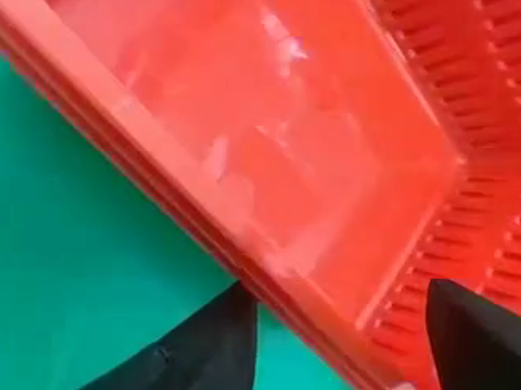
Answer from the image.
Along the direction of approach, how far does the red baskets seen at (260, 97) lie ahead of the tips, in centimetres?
6.7 cm more.

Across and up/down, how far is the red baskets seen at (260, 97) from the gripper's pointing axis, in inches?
It's 0.8 in left and 1.3 in up in the gripper's frame.

